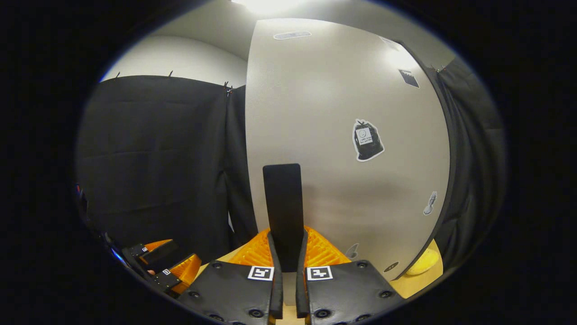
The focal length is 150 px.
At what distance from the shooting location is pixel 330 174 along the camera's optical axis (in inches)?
6.44

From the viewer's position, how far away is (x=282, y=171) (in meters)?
0.127

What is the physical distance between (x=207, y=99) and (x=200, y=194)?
3.022 feet

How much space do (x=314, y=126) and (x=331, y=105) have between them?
0.129 feet

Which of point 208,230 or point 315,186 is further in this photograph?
point 208,230

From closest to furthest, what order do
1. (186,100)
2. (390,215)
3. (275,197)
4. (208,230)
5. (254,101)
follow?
(275,197) < (390,215) < (254,101) < (186,100) < (208,230)

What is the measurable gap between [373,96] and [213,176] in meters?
1.136

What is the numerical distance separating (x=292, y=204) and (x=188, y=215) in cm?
118.4

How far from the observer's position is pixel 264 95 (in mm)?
178

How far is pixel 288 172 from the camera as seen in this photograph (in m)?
0.127

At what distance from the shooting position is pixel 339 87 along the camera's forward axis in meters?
0.158

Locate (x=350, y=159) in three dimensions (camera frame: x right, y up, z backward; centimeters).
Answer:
(7.0, 0.8, -15.8)

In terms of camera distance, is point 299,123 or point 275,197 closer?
point 275,197

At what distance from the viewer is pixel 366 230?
154mm

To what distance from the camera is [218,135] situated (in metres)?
1.031

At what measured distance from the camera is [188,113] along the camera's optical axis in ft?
2.923

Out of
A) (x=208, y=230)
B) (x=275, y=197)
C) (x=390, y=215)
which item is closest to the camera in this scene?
(x=275, y=197)

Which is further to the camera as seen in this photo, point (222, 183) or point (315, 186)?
point (222, 183)

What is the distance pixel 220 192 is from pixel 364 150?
3.526 ft

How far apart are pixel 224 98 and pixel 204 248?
148.2cm

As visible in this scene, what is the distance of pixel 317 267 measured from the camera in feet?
0.219

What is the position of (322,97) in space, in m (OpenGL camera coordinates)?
(0.042, 0.100, -0.164)

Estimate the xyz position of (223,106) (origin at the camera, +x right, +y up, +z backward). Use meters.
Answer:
(-0.571, 0.582, -1.059)
